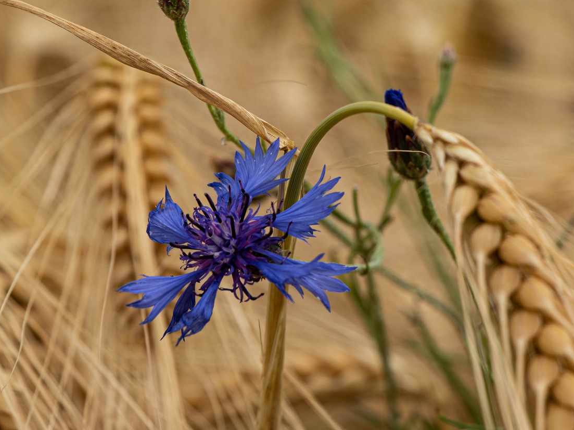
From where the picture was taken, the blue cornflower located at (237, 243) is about 12.8 centimeters away.
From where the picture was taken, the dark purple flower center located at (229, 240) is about 12.8 centimeters away.
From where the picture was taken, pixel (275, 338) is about 13.5 centimeters away.
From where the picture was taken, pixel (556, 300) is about 13.6 centimeters away.
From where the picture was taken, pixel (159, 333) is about 18.8 centimeters away.
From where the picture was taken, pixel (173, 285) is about 12.6 centimeters away.
